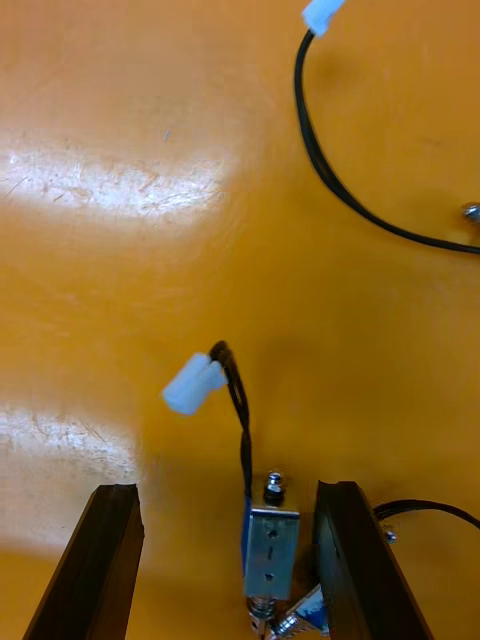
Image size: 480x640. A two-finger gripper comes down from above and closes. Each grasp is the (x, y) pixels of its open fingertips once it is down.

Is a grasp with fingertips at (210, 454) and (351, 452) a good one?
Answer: No

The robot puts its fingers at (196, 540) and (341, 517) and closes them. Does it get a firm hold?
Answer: Yes

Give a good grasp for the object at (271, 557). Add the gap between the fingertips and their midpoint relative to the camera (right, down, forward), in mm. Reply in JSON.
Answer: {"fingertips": [[204, 516], [328, 522]], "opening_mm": 37, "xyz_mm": [11, 63, 118]}

